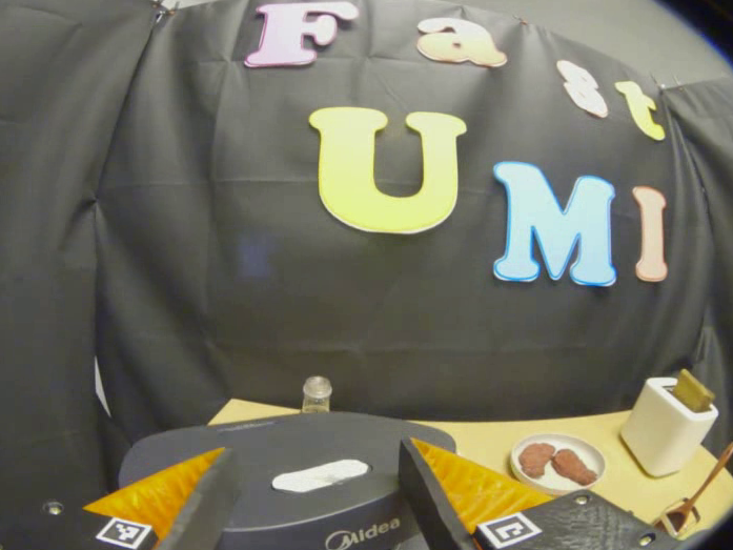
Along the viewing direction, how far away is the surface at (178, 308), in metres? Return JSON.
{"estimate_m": 0.688}
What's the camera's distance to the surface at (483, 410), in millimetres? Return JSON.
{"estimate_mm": 696}
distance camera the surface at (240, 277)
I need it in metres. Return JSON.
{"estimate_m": 0.681}
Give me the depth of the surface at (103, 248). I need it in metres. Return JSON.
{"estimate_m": 0.627}
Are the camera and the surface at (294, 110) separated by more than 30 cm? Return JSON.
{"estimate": true}
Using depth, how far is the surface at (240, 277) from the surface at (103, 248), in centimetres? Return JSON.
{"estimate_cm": 37.1}
